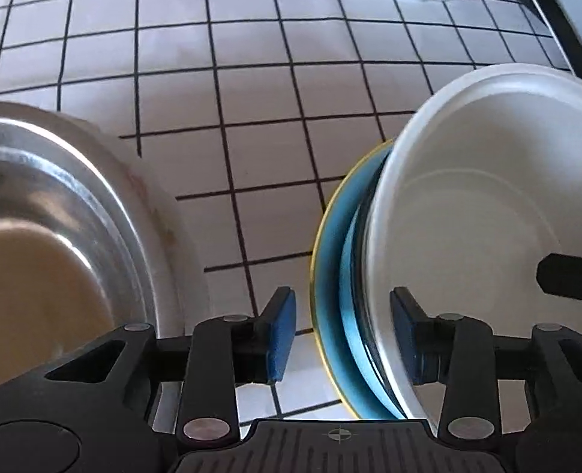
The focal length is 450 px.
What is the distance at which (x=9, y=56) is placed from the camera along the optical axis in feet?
0.76

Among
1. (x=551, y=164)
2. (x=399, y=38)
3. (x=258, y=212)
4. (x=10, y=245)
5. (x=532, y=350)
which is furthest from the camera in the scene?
(x=399, y=38)

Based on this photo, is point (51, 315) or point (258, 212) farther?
point (258, 212)

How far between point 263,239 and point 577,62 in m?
0.29

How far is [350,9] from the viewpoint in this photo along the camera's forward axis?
0.965 ft

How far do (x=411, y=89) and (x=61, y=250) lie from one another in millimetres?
235

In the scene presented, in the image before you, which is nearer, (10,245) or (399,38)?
(10,245)

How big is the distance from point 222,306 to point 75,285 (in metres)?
0.07

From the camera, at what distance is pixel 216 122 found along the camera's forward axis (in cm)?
24.9

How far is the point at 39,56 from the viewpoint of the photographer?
0.774 ft

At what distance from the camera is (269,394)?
21.5 centimetres

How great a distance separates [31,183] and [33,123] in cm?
2.9

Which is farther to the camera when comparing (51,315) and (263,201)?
(263,201)

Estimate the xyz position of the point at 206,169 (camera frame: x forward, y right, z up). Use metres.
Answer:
(0.240, -0.046, 0.035)

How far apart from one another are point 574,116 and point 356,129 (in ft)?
0.49

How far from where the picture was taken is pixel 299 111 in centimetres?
26.1

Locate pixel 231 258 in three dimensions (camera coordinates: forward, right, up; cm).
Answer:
(23.0, -3.1, -1.1)

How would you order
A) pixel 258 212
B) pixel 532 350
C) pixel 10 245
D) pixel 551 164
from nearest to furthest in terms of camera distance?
1. pixel 532 350
2. pixel 551 164
3. pixel 10 245
4. pixel 258 212

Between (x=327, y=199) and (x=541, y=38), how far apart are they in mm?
275

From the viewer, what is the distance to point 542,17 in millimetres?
320

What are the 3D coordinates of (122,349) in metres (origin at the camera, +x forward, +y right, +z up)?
(0.089, -0.036, -0.024)

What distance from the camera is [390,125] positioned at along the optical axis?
0.893 feet

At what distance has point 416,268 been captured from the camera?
15.6 cm
